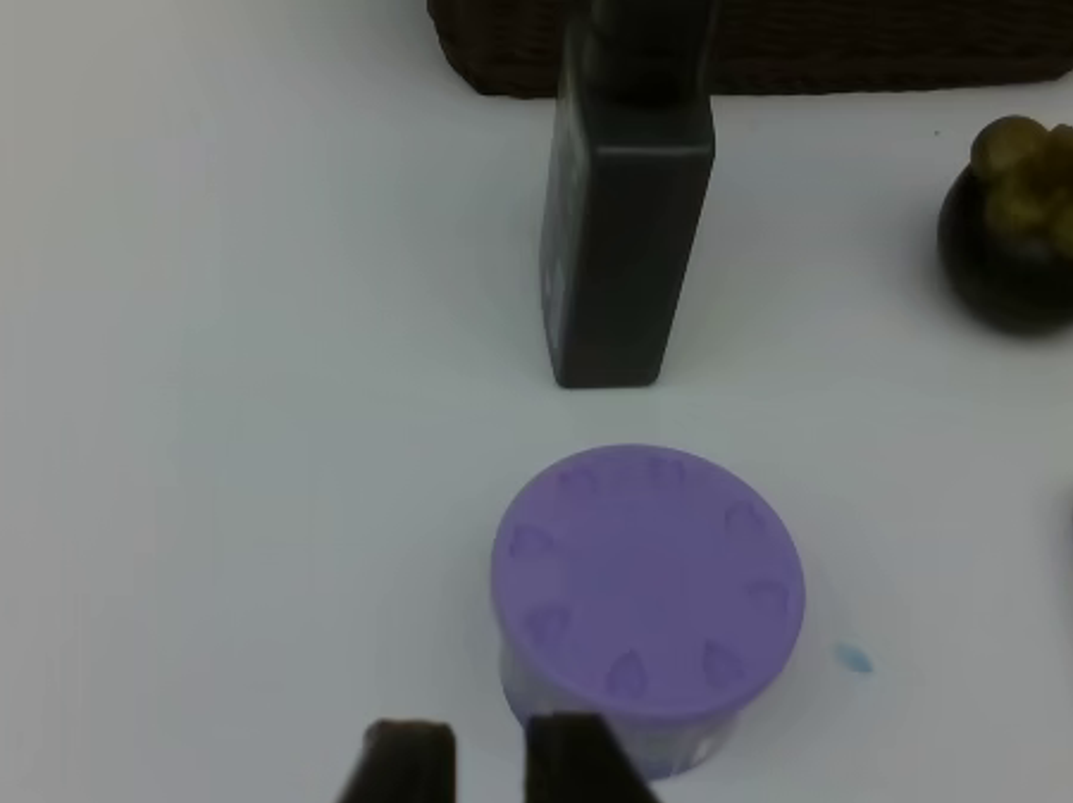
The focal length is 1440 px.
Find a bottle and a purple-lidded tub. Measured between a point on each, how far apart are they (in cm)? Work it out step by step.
Bottle: at (633, 160), depth ~ 36.9 cm
Purple-lidded tub: at (647, 582), depth ~ 35.0 cm
Offset in the image plane ~ 10.5 cm
Depth offset = 36.9 - 35.0 = 1.9 cm
Distance = sqrt(offset in the image plane**2 + depth offset**2) = sqrt(10.5**2 + 1.9**2) = 10.7 cm
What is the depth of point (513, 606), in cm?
34.8
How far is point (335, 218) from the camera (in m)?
0.490
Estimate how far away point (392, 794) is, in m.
0.103
